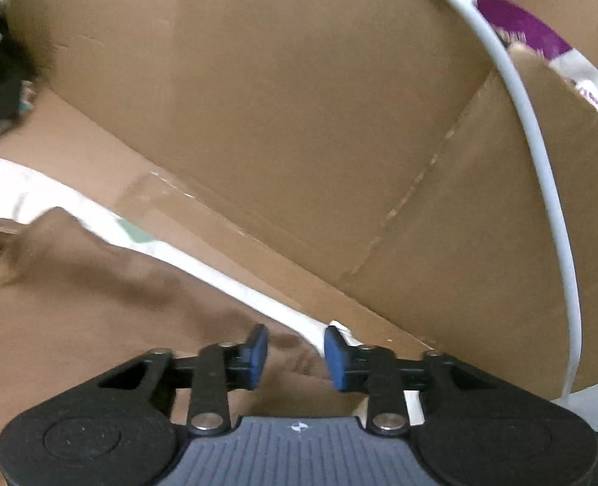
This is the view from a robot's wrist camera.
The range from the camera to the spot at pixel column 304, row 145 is 196mm.
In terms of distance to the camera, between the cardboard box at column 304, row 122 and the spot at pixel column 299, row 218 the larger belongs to the spot at pixel column 299, row 218.
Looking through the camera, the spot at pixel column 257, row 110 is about 197mm away.
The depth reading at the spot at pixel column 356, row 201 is 201mm.
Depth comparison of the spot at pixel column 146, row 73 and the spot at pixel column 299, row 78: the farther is the spot at pixel column 146, row 73.
